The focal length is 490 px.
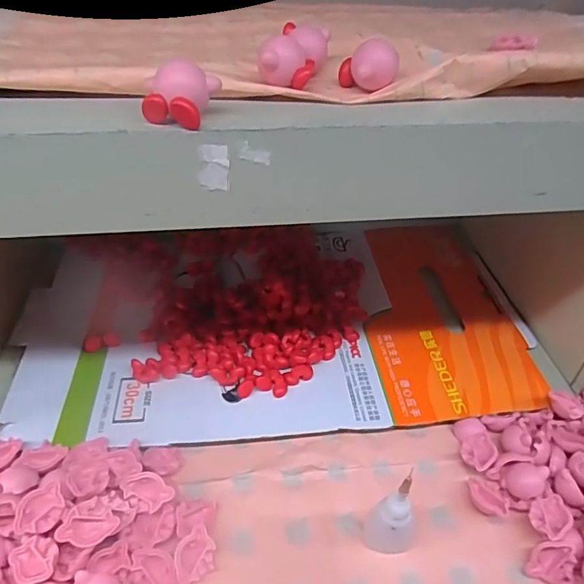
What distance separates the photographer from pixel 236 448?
420 millimetres

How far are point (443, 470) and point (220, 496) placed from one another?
0.608 ft

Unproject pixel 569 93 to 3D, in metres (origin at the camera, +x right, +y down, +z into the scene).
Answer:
(0.182, -0.130, 0.321)

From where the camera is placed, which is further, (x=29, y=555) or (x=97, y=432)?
(x=97, y=432)

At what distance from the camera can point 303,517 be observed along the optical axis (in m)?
0.378

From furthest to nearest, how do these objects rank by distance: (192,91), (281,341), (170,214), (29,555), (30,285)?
(30,285)
(281,341)
(29,555)
(170,214)
(192,91)

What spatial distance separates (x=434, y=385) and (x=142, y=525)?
27.7 cm

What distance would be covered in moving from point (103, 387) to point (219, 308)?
0.138m

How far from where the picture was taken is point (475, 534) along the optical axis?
37.7cm

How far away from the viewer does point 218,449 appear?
0.418 metres

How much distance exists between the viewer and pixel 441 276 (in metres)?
0.582

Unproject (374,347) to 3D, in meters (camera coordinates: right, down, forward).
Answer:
(0.085, 0.057, 0.501)

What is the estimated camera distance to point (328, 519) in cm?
37.8

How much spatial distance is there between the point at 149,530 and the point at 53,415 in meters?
0.136

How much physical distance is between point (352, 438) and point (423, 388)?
86 mm

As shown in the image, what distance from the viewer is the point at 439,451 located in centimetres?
42.6

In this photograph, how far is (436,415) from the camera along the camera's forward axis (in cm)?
43.9

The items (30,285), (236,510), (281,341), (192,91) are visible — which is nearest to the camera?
(192,91)

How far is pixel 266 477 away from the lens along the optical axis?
40.0 centimetres

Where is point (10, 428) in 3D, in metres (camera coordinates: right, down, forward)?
(-0.231, 0.111, 0.401)

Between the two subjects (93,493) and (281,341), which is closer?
(93,493)

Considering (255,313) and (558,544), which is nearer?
(558,544)

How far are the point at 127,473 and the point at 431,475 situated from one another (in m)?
0.243
